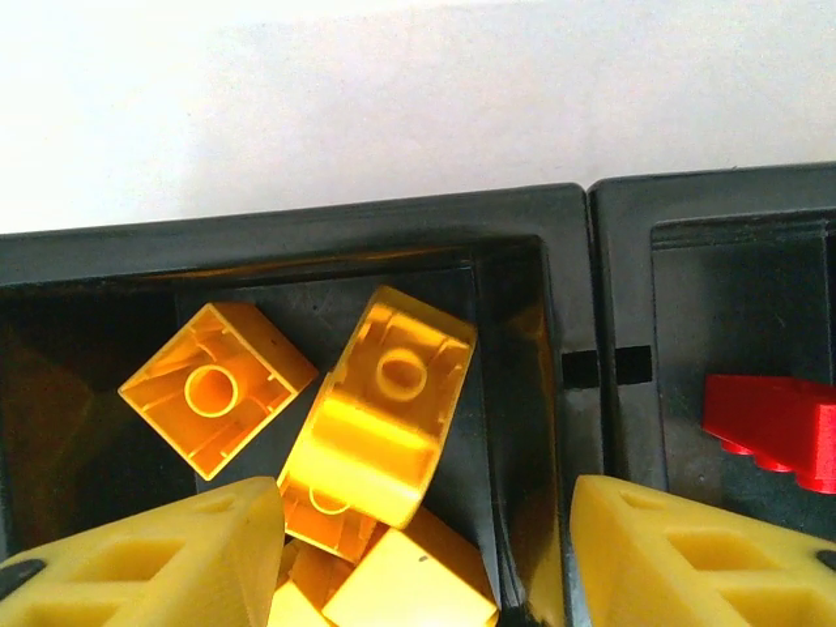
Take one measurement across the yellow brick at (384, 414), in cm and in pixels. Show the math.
Real span ≈ 7.5 cm
Opposite edges: (322, 549), (434, 308)
Span in the image = sqrt((434 - 322)^2 + (549 - 308)^2) = 266 px
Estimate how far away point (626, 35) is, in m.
0.170
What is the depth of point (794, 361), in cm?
17.4
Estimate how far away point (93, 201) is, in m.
0.166
